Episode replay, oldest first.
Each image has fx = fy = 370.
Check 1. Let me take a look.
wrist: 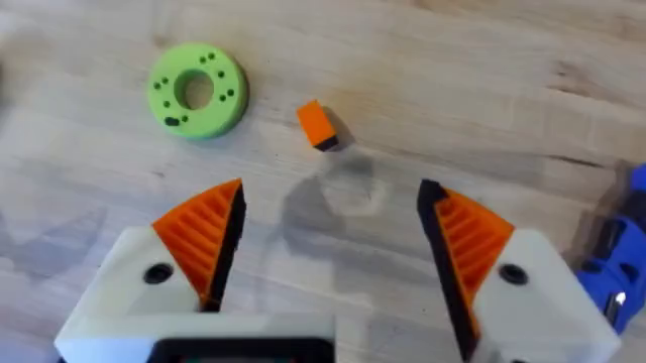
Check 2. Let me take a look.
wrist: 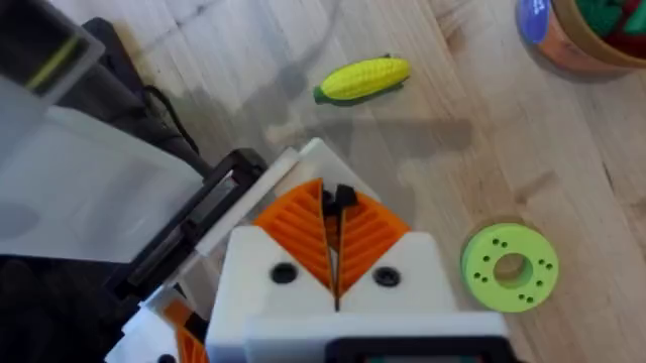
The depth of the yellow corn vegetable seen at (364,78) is 33.2 centimeters.
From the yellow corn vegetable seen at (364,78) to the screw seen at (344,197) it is 18.4 centimeters.
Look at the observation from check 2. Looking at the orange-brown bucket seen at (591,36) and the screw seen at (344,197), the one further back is the orange-brown bucket.
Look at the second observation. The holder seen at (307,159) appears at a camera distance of 19.7 centimeters.
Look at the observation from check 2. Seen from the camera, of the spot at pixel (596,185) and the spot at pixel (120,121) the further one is the spot at pixel (596,185).
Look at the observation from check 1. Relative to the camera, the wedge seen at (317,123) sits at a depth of 27.2 centimeters.
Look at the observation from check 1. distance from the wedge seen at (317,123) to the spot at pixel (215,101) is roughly 11.6 centimeters
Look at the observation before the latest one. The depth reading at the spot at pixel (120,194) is 36.0 centimeters.
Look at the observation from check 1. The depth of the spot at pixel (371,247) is 34.5 centimeters.
